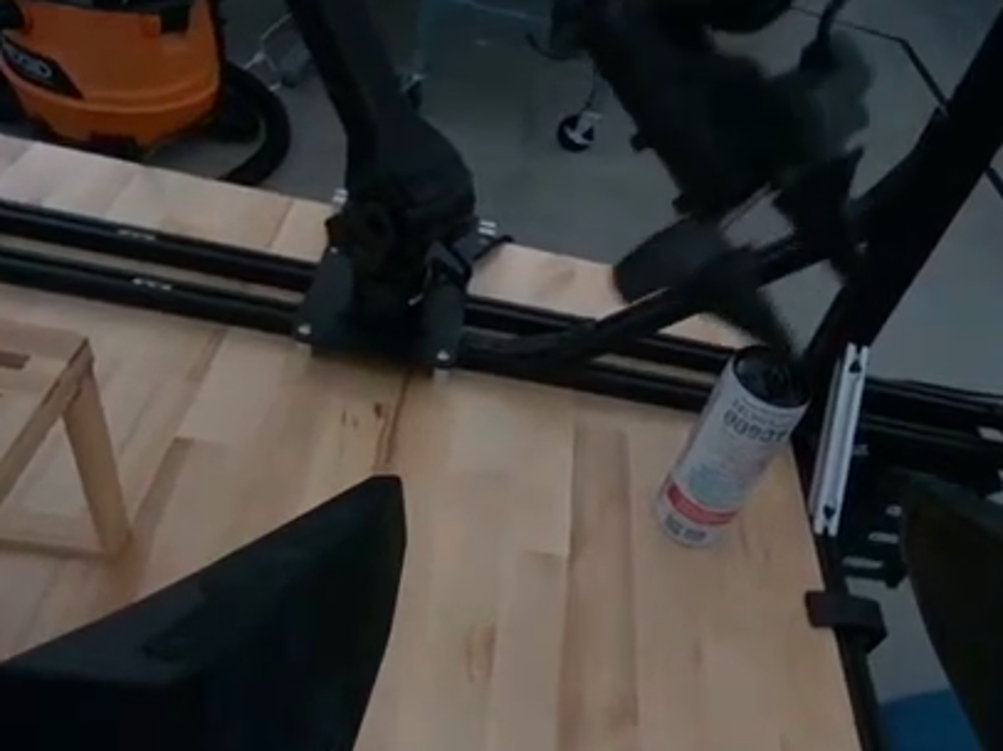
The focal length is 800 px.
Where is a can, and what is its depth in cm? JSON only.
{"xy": [754, 408], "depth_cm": 49.6}
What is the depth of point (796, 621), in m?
0.575
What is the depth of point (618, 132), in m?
2.959
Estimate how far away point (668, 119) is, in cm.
40.6
